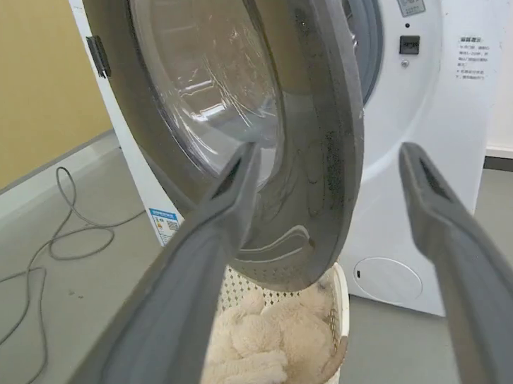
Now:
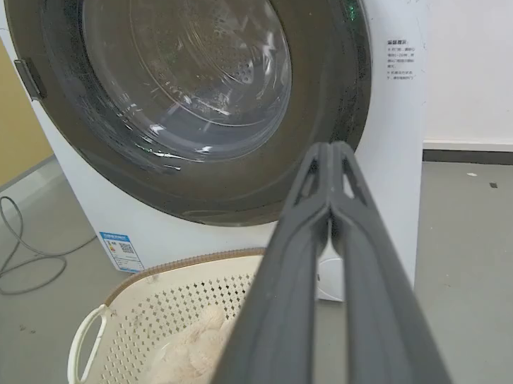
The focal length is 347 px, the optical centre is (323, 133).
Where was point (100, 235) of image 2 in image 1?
[149, 211]
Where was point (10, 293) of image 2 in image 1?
[61, 258]
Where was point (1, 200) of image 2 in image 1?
[58, 169]
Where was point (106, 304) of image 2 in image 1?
hidden
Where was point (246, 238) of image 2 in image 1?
hidden
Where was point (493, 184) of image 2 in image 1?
out of view
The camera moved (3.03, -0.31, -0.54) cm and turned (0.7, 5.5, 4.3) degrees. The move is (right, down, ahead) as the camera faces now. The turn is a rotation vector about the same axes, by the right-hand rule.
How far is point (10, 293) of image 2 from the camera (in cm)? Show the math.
In image 1: (61, 258)
Lens distortion: too large to triangulate
Depth ≈ 73.7 cm
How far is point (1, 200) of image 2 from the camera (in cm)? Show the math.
In image 1: (58, 169)
Lens distortion: too large to triangulate
Depth ≈ 98.9 cm
